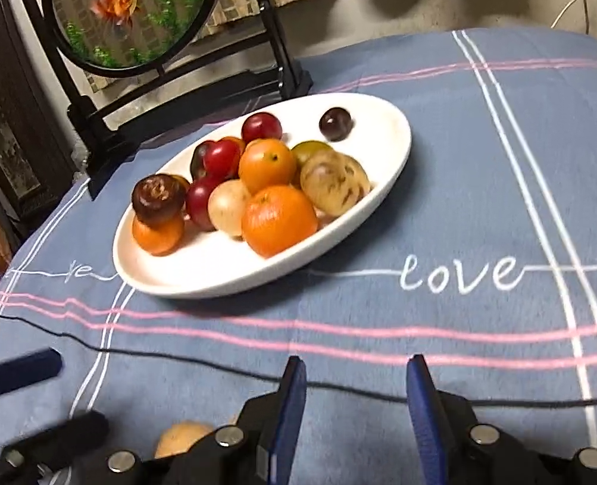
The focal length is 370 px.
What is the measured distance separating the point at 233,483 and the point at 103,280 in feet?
0.974

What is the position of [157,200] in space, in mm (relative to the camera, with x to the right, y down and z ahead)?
(-104, -32, 255)

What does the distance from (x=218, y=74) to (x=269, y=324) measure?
3.706 ft

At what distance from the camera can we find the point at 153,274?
264 millimetres

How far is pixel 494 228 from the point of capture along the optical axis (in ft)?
0.606

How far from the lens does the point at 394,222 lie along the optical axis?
224mm

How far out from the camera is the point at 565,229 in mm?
162

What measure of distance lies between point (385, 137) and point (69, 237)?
428 mm

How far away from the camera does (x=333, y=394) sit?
0.156m

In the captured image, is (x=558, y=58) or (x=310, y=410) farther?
(x=558, y=58)

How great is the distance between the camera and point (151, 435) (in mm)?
178

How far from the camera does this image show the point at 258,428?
8.2 centimetres

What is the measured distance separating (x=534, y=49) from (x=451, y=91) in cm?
16.3

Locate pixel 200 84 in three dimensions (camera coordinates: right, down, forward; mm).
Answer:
(-351, -546, 1155)

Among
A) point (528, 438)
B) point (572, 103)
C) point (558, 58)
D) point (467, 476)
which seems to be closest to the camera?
point (467, 476)

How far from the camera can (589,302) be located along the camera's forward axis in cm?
12.8

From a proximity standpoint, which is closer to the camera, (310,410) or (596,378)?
(596,378)

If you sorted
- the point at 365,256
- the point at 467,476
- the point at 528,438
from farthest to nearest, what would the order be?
1. the point at 365,256
2. the point at 528,438
3. the point at 467,476

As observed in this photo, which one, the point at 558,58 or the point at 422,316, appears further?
the point at 558,58

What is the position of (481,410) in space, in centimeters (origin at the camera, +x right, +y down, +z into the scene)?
(7.2, 6.8, 12.3)

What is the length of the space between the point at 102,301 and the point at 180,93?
110.6 cm

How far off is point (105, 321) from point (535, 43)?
22.19 inches

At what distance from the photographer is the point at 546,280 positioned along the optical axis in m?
0.147
